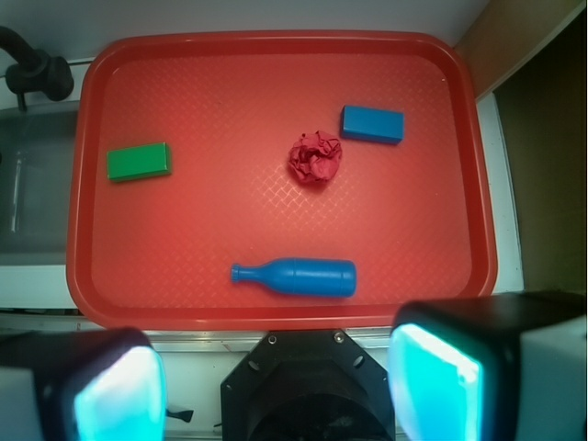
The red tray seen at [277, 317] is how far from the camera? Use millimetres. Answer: 272mm.
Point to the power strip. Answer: No power strip in view.
